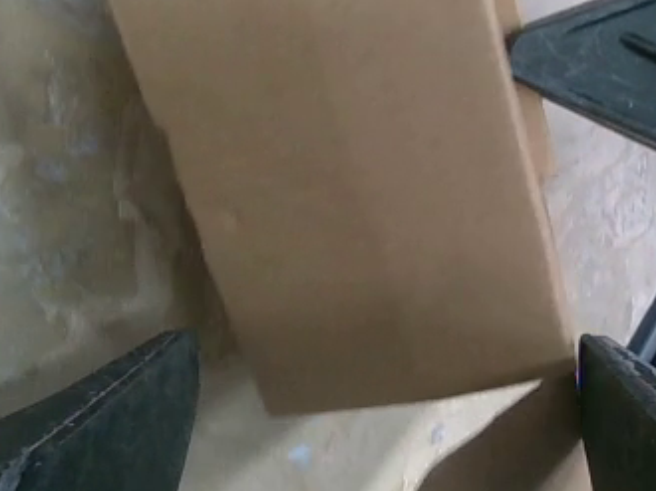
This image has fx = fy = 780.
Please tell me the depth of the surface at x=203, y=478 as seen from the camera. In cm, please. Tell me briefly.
19.8cm or so.
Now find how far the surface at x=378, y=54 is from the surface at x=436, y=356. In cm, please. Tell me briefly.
About 5.6cm.
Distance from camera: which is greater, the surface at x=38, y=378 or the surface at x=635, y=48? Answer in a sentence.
The surface at x=635, y=48 is further away.
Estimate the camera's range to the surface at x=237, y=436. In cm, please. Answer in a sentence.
I'd estimate 20.7cm.
